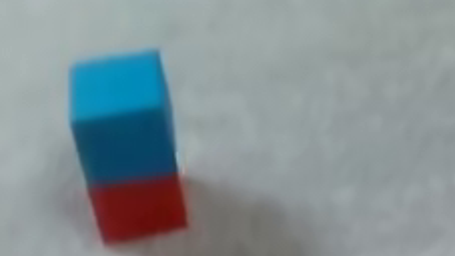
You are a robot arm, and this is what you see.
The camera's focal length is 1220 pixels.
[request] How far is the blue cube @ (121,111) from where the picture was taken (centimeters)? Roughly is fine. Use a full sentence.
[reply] In camera coordinates, the blue cube @ (121,111) has a depth of 49 cm.
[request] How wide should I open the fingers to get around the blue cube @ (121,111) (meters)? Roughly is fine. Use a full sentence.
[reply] To fit around the blue cube @ (121,111), the fingers should spread 0.04 m.
